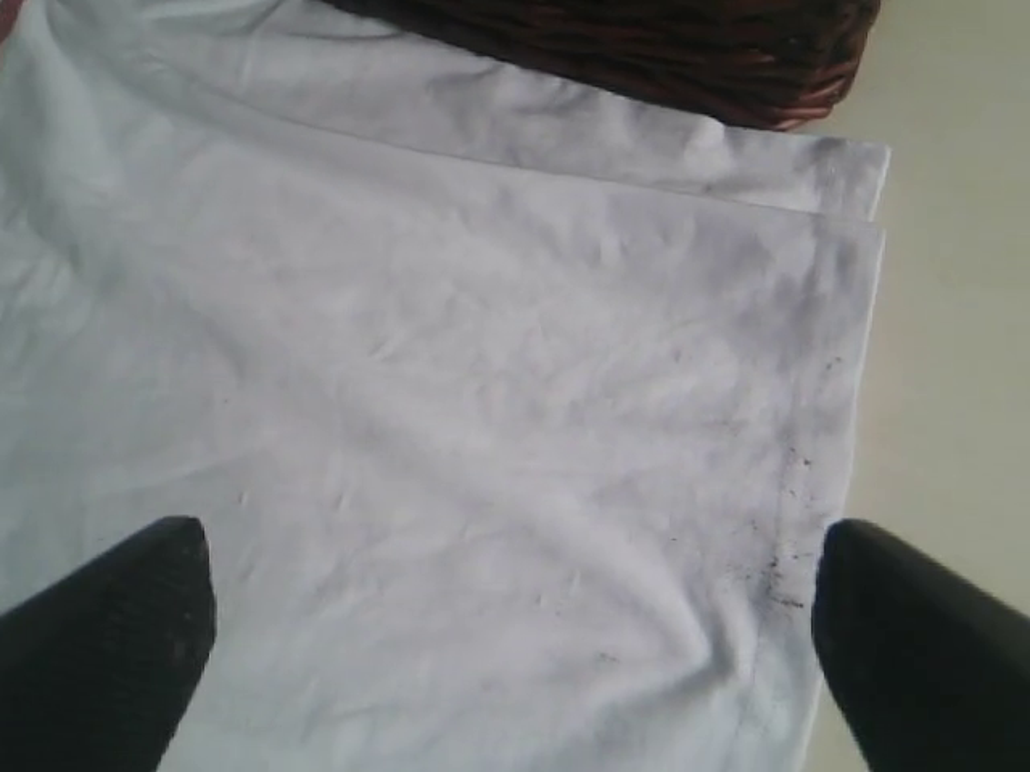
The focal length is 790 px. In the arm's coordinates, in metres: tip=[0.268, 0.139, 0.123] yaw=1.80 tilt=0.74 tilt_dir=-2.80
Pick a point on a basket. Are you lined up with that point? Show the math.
Basket: at (676, 49)
Where the gripper would land, going straight down: (543, 622)
Offset right in the picture ≈ 0.052 m
Offset up in the picture ≈ 0.210 m
Picture right, in the arm's axes = (cos(yaw), sin(yaw)) = (cos(1.80), sin(1.80)) = (-0.227, 0.974)
Picture up, in the arm's axes = (-sin(yaw), cos(yaw)) = (-0.974, -0.227)
Move = offset right × picture right + offset up × picture up = 0.052 × (-0.227, 0.974) + 0.210 × (-0.974, -0.227) = (-0.216, 0.003) m
New position = tip + move = (0.268, 0.139) + (-0.216, 0.003) = (0.052, 0.142) m
Length of the move = √((-0.216)² + 0.003²) = 0.216 m
Lined up (within 0.02 m)? 0.216 ≥ 0.02, so no
